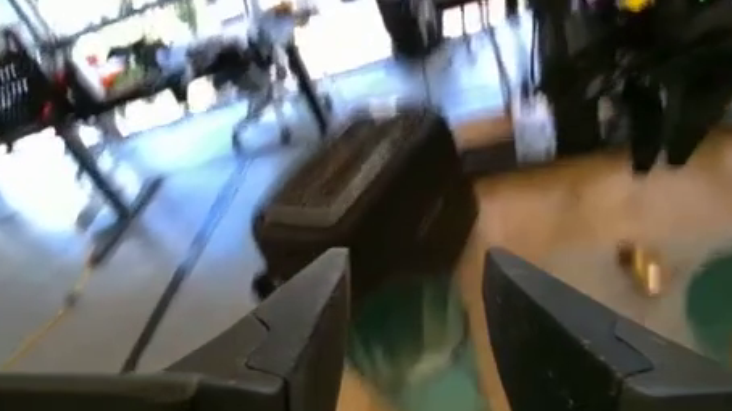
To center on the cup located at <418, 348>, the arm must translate right.
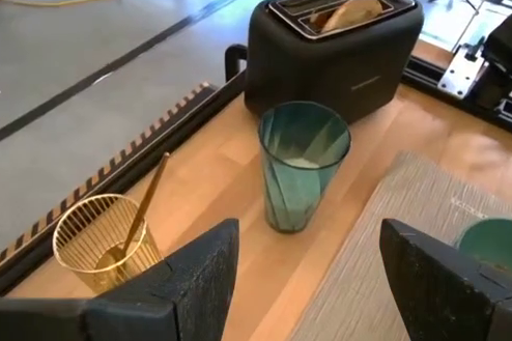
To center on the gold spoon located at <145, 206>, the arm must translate left.
